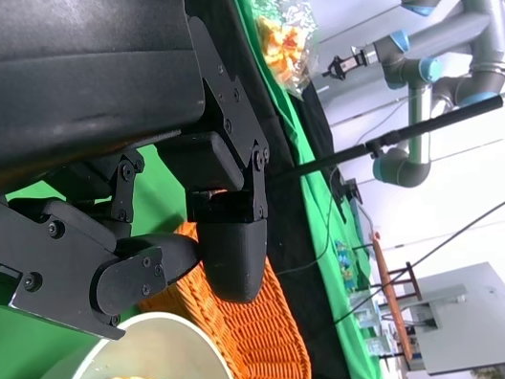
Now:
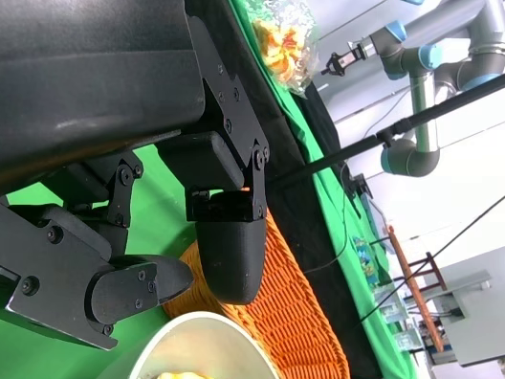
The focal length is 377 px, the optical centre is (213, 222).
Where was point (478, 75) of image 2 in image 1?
[476, 92]
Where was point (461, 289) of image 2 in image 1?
[437, 300]
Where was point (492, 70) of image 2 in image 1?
[490, 88]
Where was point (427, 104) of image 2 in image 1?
[422, 117]
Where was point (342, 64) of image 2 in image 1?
[344, 68]
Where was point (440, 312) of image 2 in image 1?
[415, 321]
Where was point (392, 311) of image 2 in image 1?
[366, 316]
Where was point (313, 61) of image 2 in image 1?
[312, 64]
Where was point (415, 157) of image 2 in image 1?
[406, 167]
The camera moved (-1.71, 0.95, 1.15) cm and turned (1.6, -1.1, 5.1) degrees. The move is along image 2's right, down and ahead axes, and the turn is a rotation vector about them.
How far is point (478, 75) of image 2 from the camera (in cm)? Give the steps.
Match in image 1: (476, 92)
Lens distortion: too large to triangulate
Estimated depth ≈ 129.4 cm
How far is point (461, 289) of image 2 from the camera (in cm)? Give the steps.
Match in image 1: (437, 300)
Lens distortion: small
Without the rotation = (437, 300) rotated by (-1.6, 1.1, -5.1) degrees = (455, 291)
Shift in x = 455 - 461 = -6 px, too small to triangulate
Estimated depth ≈ 141.0 cm
